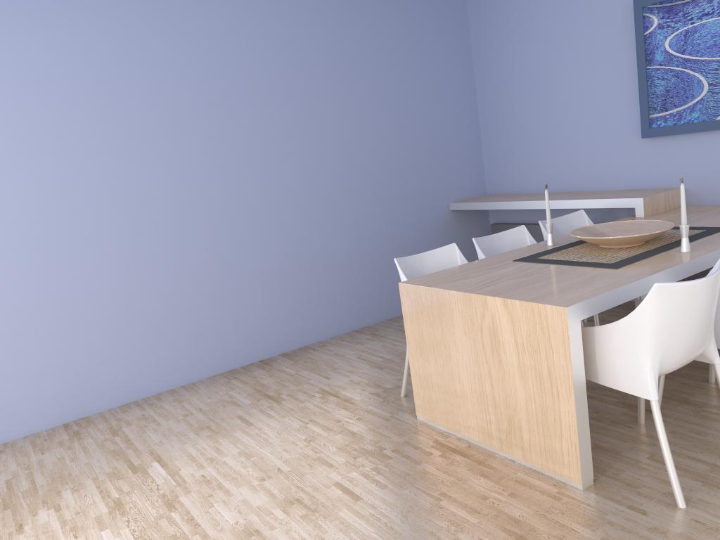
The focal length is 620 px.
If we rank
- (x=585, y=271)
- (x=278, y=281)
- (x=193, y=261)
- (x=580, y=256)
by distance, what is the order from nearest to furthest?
(x=585, y=271) → (x=580, y=256) → (x=193, y=261) → (x=278, y=281)

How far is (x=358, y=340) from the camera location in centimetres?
470

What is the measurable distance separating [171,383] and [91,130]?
1710 millimetres

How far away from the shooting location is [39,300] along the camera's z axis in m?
3.73

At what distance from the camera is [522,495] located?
2.38 m

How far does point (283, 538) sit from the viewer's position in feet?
7.64

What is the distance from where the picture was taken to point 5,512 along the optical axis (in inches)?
112

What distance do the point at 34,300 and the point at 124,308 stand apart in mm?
520

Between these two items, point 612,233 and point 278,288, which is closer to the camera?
point 612,233

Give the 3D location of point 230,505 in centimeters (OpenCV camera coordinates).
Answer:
(-55, 99, 262)

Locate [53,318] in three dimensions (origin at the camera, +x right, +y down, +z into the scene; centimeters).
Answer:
(-186, 29, 378)

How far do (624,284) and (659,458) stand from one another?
0.72 meters

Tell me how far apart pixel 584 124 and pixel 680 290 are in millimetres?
2879

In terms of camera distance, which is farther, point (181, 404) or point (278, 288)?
point (278, 288)

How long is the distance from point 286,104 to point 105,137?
130 cm

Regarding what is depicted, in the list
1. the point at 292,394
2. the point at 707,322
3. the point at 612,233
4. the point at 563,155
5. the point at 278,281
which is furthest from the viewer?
the point at 563,155

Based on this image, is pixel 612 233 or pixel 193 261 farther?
pixel 193 261

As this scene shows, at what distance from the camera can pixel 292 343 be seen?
4.69m

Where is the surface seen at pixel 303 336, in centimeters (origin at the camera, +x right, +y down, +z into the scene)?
(-43, 50, 474)

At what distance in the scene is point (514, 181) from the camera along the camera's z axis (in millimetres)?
5383

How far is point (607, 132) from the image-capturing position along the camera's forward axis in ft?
14.9

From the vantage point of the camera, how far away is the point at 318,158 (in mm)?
4700

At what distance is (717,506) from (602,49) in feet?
11.0
